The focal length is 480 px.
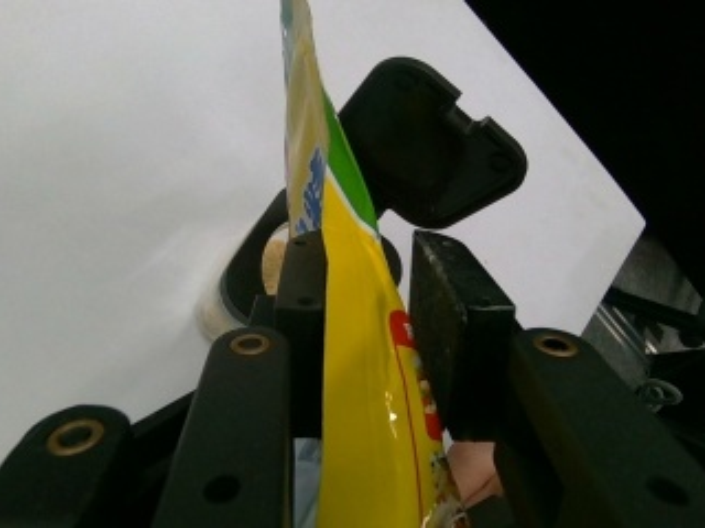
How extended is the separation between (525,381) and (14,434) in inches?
9.51

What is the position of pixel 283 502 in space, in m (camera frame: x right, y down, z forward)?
(-0.007, 0.024, 0.047)

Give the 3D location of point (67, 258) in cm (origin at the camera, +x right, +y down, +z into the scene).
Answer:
(-15.2, -0.3, 24.4)

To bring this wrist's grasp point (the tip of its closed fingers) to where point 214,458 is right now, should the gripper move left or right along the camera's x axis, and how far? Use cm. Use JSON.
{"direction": "left", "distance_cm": 1.8}

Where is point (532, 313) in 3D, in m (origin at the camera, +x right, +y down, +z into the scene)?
(0.140, 0.039, 0.384)

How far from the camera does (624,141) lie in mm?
1040

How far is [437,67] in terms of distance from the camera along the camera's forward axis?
16.21 inches

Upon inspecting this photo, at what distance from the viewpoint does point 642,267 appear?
1467 millimetres

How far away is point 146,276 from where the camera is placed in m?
0.26

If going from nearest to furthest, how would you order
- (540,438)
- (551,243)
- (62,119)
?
(540,438), (62,119), (551,243)

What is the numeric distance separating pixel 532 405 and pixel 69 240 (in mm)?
254

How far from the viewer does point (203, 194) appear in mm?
288

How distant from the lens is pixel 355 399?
0.259ft

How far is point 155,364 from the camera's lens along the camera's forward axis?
25.0 centimetres

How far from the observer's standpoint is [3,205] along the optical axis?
0.775ft

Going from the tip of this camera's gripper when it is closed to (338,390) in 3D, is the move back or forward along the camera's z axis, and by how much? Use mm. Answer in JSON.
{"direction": "back", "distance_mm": 34}

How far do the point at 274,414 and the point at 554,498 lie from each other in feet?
0.12

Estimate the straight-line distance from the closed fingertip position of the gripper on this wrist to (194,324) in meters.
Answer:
0.18

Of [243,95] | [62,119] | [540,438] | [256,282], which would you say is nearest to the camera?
[540,438]

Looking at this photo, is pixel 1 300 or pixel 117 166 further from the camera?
pixel 117 166

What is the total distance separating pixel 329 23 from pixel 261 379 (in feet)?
1.21

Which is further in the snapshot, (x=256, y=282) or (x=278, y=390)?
(x=256, y=282)

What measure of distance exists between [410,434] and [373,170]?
0.16 meters

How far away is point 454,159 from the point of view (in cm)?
19.4

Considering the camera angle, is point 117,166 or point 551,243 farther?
point 551,243

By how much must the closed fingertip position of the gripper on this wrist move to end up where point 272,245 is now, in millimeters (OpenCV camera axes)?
(-40, -15, 101)

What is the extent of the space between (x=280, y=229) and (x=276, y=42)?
194mm
